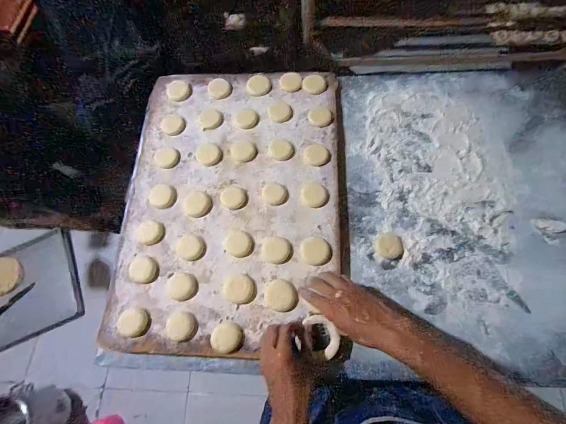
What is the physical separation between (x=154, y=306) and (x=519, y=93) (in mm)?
882

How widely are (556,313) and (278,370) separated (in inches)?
18.67

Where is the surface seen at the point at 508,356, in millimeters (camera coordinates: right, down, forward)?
(364, 234, 453)

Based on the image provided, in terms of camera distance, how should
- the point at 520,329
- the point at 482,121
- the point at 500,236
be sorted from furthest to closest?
the point at 482,121, the point at 500,236, the point at 520,329

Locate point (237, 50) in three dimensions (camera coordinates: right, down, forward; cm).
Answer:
(-16.9, -60.2, 104.5)

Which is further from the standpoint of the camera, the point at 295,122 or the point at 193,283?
the point at 295,122

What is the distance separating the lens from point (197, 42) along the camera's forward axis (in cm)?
88.2

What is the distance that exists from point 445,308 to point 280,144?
1.441ft

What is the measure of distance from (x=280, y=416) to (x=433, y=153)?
1.797ft

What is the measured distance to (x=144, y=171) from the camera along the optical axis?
593 millimetres

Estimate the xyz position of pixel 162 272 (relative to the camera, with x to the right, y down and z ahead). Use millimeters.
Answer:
(-221, 111, 517)

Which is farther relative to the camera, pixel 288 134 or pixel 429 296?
pixel 288 134

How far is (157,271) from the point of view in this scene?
519 millimetres

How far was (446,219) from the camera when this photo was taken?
1.759 ft

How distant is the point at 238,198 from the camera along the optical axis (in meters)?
0.558

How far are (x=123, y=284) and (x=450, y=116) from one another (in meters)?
0.753

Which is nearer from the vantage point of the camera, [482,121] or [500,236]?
[500,236]

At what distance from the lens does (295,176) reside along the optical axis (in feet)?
1.856

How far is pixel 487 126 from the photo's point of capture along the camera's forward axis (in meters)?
0.608

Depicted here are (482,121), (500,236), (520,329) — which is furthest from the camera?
(482,121)

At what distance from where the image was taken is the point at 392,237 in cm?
53.4

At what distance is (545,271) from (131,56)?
969mm

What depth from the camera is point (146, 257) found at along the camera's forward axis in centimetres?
52.8
